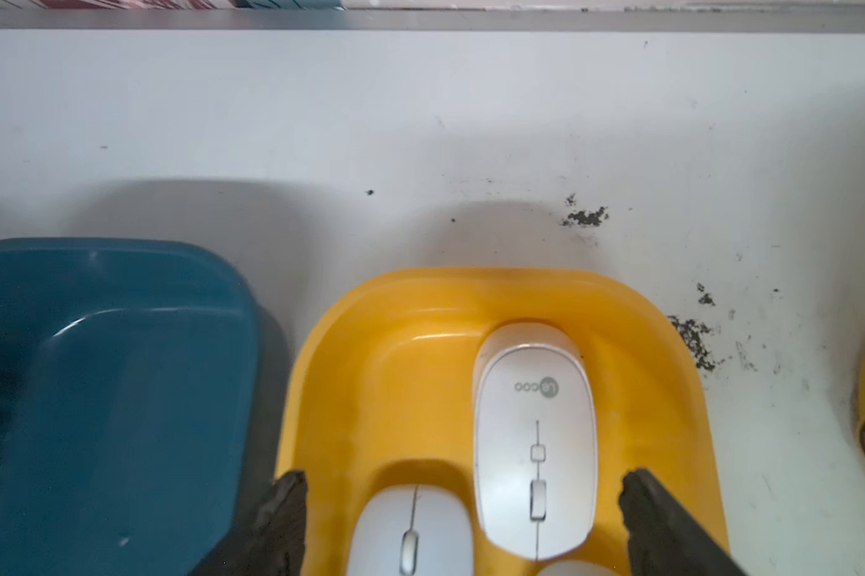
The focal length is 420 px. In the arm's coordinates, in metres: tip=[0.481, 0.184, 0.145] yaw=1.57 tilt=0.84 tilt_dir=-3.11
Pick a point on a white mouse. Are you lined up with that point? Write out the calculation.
White mouse: at (534, 406)
Spot straight below the gripper: (475, 461)
Gap right in the picture ≈ 0.027 m
Gap up in the picture ≈ 0.022 m
Picture right, in the arm's axes = (cos(yaw), sin(yaw)) = (cos(1.57), sin(1.57)) = (0.001, 1.000)
Picture up, in the arm's axes = (-sin(yaw), cos(yaw)) = (-1.000, 0.001)
Move = gap right × picture right + gap up × picture up = 0.027 × (0.001, 1.000) + 0.022 × (-1.000, 0.001) = (-0.022, 0.027) m
Target = tip + move = (0.481, 0.184) + (-0.022, 0.027) = (0.459, 0.211) m
Distance to move = √((-0.022)² + 0.027²) = 0.035 m
Lined up (within 0.02 m)? 0.035 ≥ 0.02, so no
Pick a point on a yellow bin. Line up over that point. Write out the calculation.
Yellow bin: at (379, 403)
Spot straight below the gripper: (475, 461)
Gap right in the picture ≈ -0.051 m
Gap up in the picture ≈ 0.024 m
Picture right, in the arm's axes = (cos(yaw), sin(yaw)) = (cos(1.57), sin(1.57)) = (0.001, 1.000)
Picture up, in the arm's axes = (-sin(yaw), cos(yaw)) = (-1.000, 0.001)
Move = gap right × picture right + gap up × picture up = -0.051 × (0.001, 1.000) + 0.024 × (-1.000, 0.001) = (-0.024, -0.051) m
Target = tip + move = (0.481, 0.184) + (-0.024, -0.051) = (0.457, 0.133) m
Distance to move = √((-0.024)² + (-0.051)²) = 0.056 m
Lined up to begin with (within 0.02 m)? 0.056 ≥ 0.02, so no
